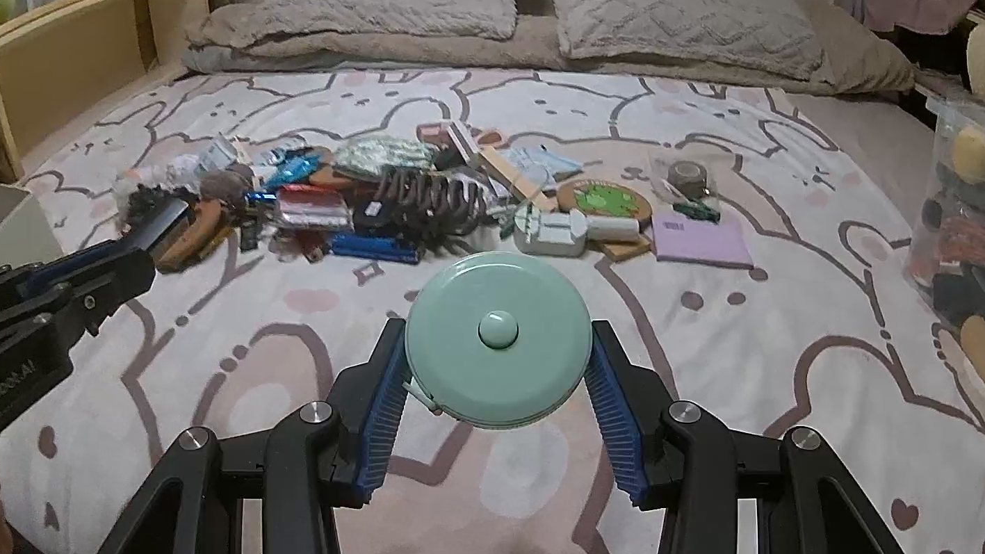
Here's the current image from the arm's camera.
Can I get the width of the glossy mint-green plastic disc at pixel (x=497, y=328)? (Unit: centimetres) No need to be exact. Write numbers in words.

Five centimetres

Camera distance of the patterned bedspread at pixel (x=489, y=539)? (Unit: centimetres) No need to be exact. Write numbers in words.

Seventeen centimetres

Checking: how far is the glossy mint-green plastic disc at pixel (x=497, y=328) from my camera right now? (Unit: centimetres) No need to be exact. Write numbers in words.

Eleven centimetres

